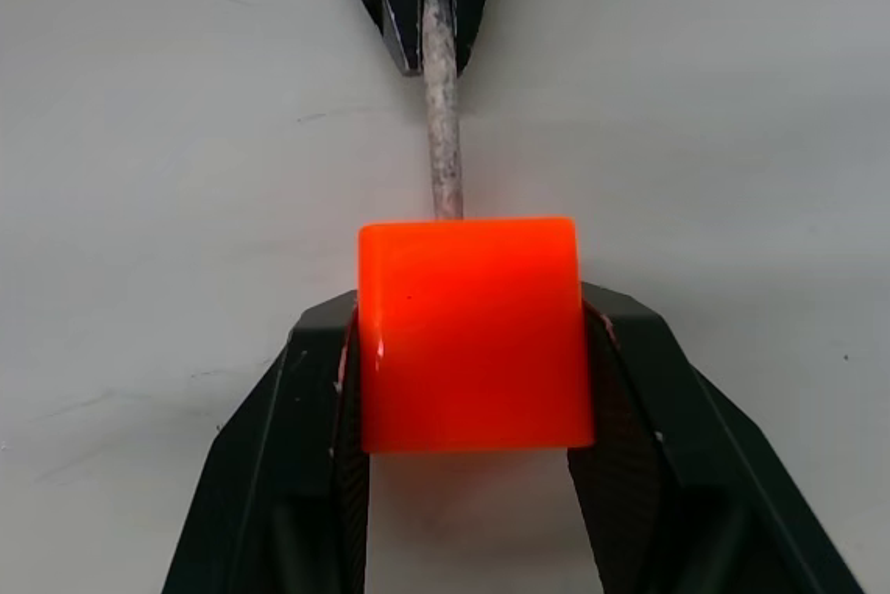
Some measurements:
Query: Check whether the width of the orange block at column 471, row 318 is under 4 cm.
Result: Yes
